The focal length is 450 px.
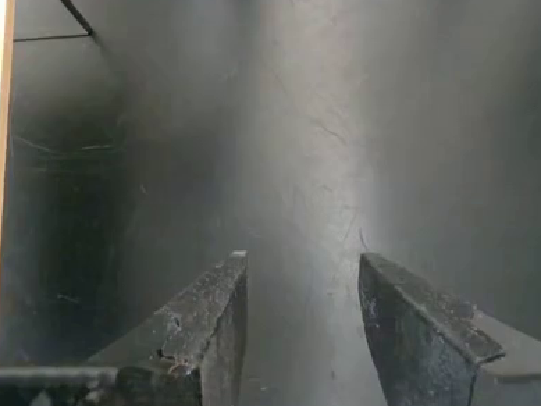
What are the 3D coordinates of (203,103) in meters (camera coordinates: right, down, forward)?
(-0.070, -0.104, 0.469)

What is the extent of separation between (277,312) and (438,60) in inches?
12.05

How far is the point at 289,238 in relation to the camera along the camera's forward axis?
0.446m

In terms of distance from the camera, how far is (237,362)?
90 mm

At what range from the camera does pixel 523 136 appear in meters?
0.451

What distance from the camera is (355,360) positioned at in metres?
0.427

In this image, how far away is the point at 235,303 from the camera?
0.273 feet

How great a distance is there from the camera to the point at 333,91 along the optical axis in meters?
0.466

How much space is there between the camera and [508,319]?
0.426 metres

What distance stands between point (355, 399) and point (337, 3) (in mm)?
402

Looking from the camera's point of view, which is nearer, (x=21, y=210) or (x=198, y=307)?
(x=198, y=307)

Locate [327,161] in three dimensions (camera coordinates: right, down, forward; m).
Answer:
(0.057, -0.042, 0.455)

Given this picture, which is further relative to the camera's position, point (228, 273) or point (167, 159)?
point (167, 159)

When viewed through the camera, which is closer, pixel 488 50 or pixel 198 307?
pixel 198 307

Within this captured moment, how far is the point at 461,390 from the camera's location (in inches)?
2.47

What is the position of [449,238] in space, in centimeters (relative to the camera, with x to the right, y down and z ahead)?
(17.4, 3.4, 43.9)

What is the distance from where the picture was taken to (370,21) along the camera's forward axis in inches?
18.73

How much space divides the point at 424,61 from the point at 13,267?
1.550 feet

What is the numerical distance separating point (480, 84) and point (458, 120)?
46 mm

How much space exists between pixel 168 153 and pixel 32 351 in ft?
0.773

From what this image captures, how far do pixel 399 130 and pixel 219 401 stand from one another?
42.1 cm
